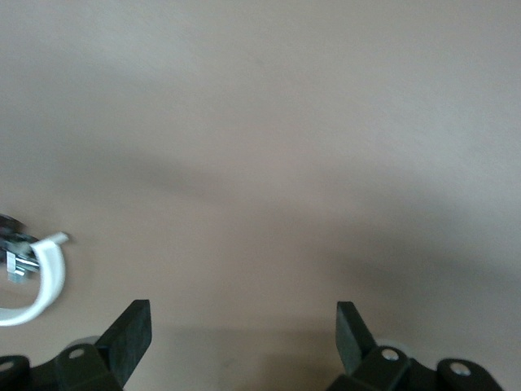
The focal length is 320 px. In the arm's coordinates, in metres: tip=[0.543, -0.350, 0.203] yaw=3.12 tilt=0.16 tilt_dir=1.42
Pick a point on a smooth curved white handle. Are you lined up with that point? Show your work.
Smooth curved white handle: pixel (47, 252)
Where the gripper would land: (257, 209)
Offset right in the image ≈ -0.246 m
Offset up in the image ≈ -0.043 m
Image right, in the arm's axes = (cos(yaw), sin(yaw)) = (cos(3.12), sin(3.12)) = (-1.000, 0.022)
Image up, in the arm's axes = (-sin(yaw), cos(yaw)) = (-0.022, -1.000)
Move = offset right × image right + offset up × image up = -0.246 × (-1.000, 0.022) + (-0.043) × (-0.022, -1.000) = (0.247, 0.038) m
Goal = tip + move = (0.543, -0.350) + (0.247, 0.038) = (0.790, -0.312) m
Length of the move = √(0.247² + 0.038²) = 0.250 m
Lined up (within 0.02 m)? 0.250 ≥ 0.02, so no
